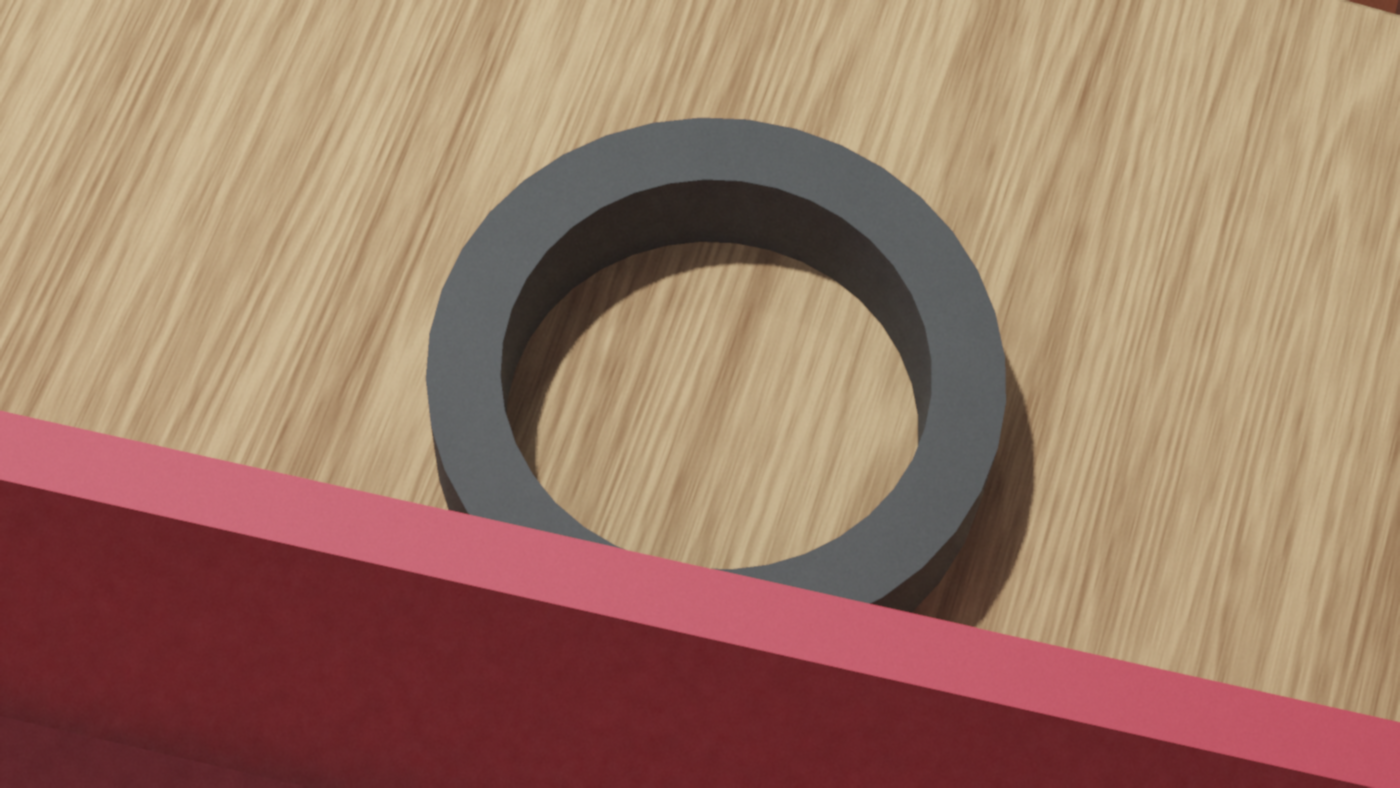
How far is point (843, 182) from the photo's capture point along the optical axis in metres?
0.492

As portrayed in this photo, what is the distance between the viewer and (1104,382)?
504 mm

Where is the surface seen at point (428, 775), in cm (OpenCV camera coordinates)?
(-4.4, 6.2, 43.9)

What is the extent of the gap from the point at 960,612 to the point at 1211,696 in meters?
0.134

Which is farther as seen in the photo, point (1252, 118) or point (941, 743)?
point (1252, 118)

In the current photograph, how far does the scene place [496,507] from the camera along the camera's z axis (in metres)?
0.463

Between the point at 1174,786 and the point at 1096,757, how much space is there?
1.2 cm

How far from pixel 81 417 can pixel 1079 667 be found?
0.218 metres

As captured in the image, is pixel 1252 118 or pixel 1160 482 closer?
pixel 1160 482

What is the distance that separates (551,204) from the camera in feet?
1.603

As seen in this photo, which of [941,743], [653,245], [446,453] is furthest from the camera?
[653,245]

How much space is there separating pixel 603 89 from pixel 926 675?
207 mm

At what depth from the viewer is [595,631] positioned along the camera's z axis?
1.179 ft

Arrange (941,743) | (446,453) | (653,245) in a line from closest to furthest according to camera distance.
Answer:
1. (941,743)
2. (446,453)
3. (653,245)

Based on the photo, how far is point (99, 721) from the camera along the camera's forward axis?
45.5 cm

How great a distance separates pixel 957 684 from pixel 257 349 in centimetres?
19.5

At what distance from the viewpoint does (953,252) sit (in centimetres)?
48.7

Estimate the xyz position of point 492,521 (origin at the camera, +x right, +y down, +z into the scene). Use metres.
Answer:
(-0.027, 0.017, 0.358)

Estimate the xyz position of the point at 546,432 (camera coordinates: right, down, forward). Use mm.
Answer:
(-28, 7, 496)

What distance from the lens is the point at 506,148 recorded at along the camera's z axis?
0.521 meters

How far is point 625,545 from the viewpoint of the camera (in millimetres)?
487

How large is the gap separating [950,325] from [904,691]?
138 mm

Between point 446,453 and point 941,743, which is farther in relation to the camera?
point 446,453
